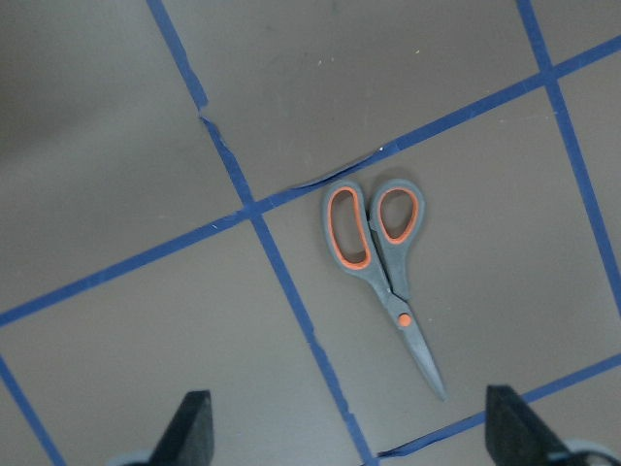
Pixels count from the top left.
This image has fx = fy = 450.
how far away is pixel [284, 94] from the camera in this shot
Report lengths in millimetres.
The depth is 328 millimeters.
what's the real distance pixel [78, 217] to pixel [555, 167]
Report lengths in millimetres.
It comes to 364 millimeters.
Where along the depth axis is pixel [312, 347], counting from the camera (millimetres)?
Looks like 364 millimeters.
How far into the scene is pixel [78, 217], counting from the camera (millimetres)?
About 340 millimeters.
From the camera, how far is pixel [277, 242] (millimetres)?
The depth is 348 millimeters.
Quick one: depth of pixel [56, 110] (millimetres)?
The depth is 326 millimeters.
the depth at pixel [336, 376] (millimetres)?
Somewhere near 369 millimeters.
